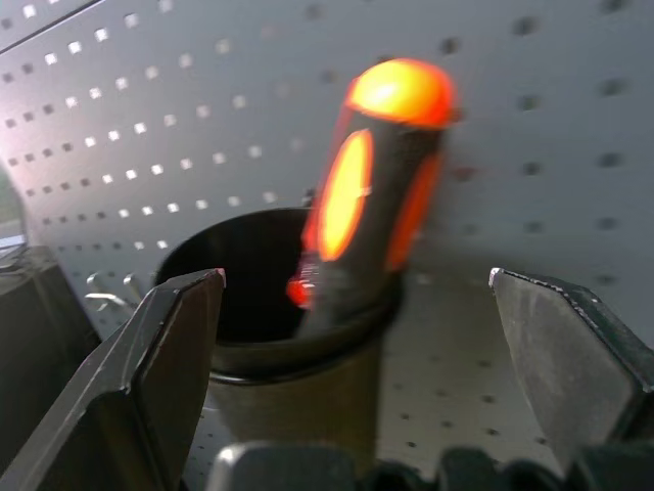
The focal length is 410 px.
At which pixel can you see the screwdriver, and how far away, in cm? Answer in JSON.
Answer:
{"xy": [372, 183], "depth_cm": 10.2}

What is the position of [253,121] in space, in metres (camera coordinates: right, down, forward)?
(-0.034, -0.058, 0.186)

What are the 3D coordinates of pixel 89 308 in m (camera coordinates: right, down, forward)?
(-0.199, 0.051, 0.337)

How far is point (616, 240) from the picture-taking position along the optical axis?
0.144 metres

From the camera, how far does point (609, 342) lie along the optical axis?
0.067m

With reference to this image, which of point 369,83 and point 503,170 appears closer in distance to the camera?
point 369,83

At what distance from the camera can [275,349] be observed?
0.357 feet

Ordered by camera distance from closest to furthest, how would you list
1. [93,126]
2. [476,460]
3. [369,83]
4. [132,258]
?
[476,460] < [369,83] < [93,126] < [132,258]

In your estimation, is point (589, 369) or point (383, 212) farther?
point (383, 212)

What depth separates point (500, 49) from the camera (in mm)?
131

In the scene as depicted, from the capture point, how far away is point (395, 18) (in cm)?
14.0

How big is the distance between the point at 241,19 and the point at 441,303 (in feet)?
0.496

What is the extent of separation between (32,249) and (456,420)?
0.512 metres

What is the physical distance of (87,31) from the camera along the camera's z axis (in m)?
0.204

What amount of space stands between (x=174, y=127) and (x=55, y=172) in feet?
0.407

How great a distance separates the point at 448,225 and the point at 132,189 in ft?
0.620

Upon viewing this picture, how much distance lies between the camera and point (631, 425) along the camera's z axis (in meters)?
0.062

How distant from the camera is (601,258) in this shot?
14.9 cm
